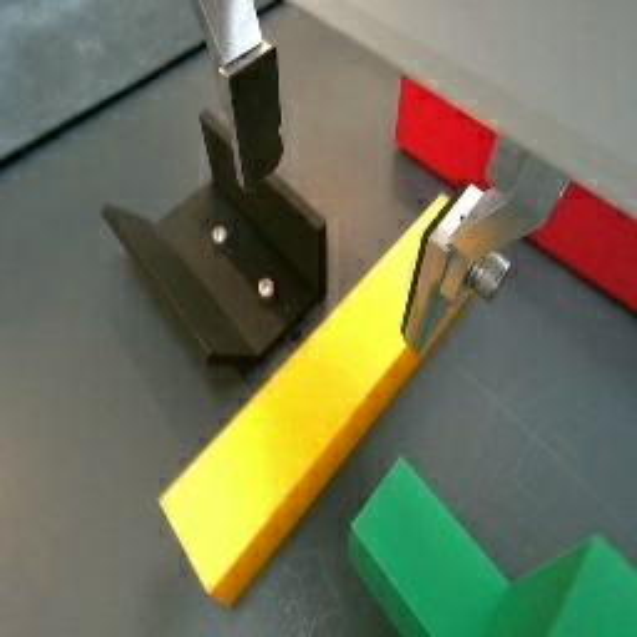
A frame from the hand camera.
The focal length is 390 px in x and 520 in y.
### quick check: the surface at (207, 53) or the surface at (536, 496) closer to cam?
the surface at (536, 496)

### Which of the two, the surface at (195, 205) or the surface at (272, 135), is further from the camera?
the surface at (195, 205)

### Distance, the surface at (195, 205) to the surface at (339, 396)? A rough figure will do.
17cm

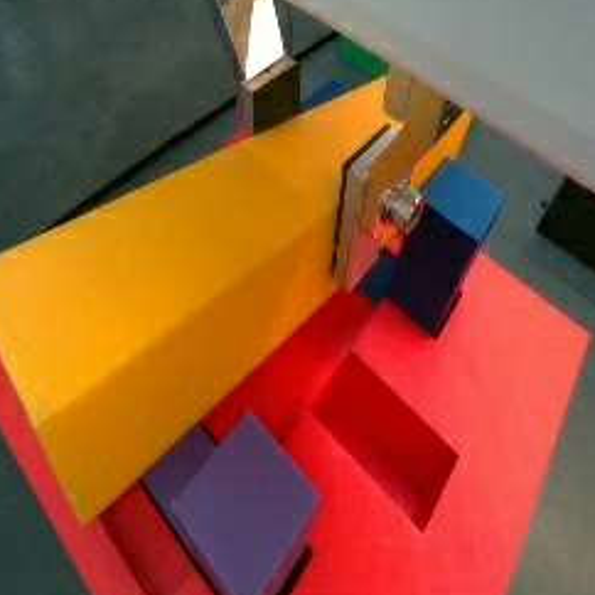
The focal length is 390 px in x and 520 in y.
### quick check: the surface at (424, 379) or the surface at (148, 431) closer to cam?
the surface at (148, 431)

### Which of the two, the surface at (478, 453) or the surface at (237, 158), is further from the camera?
the surface at (478, 453)

### Distance, the surface at (453, 303) to the surface at (478, 453)? A rough figure will do.
7cm

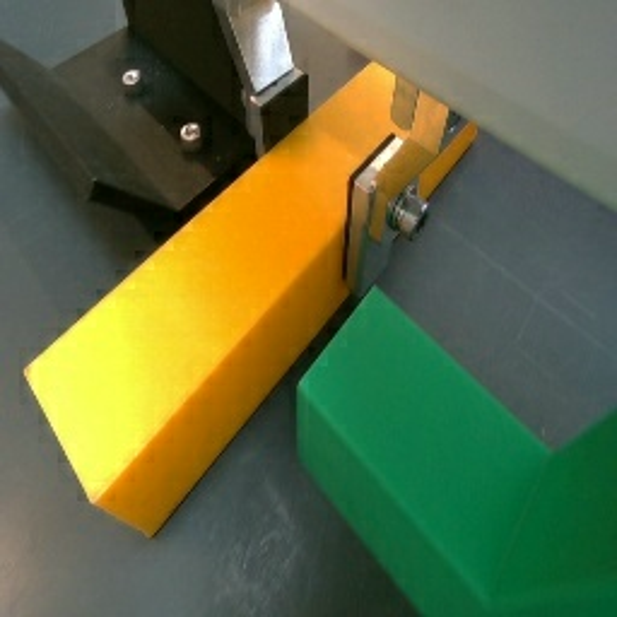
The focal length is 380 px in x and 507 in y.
### quick check: the surface at (275, 403) or the surface at (350, 473) closer to cam?
the surface at (350, 473)

### Which of the two, the surface at (396, 449) or the surface at (350, 104), is further from the camera?
the surface at (350, 104)

### Distance, the surface at (350, 473) to the surface at (275, 403)? A rough figure will do.
5cm

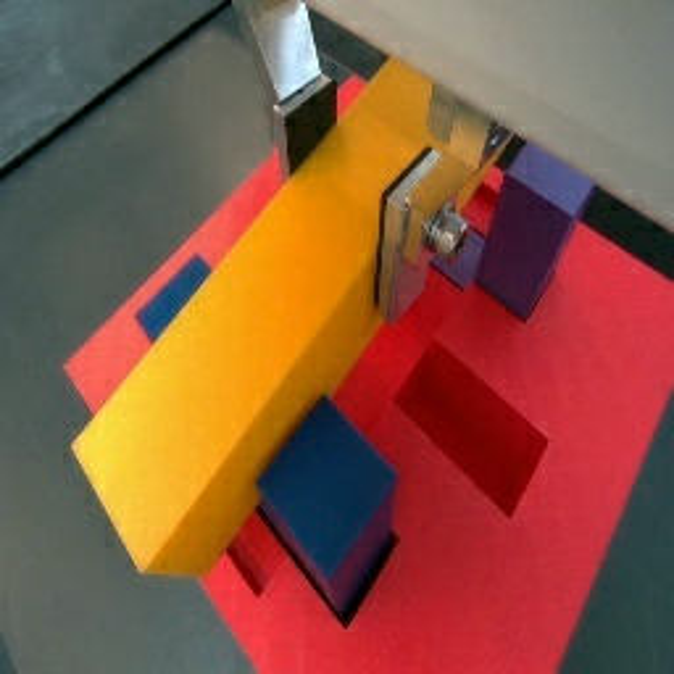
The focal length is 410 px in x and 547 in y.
### quick check: the surface at (309, 132) or the surface at (211, 261) closer to cam?
the surface at (309, 132)

### Which of the two, the surface at (43, 427) or the surface at (622, 546), is further from the camera?
the surface at (43, 427)

### Distance, the surface at (211, 261) to the surface at (593, 448)? A rough figure will do.
20cm

